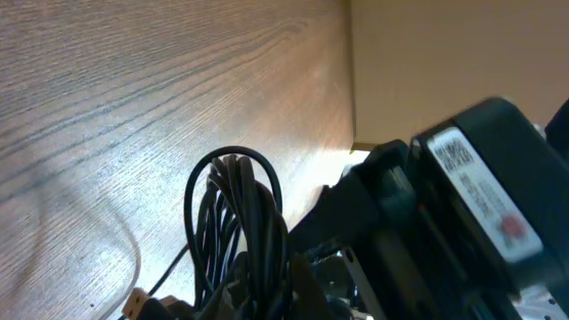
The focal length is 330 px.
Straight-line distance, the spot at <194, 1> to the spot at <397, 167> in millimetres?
214 mm
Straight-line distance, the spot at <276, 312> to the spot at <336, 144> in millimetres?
671 mm
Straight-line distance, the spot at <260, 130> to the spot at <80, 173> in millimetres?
228 mm
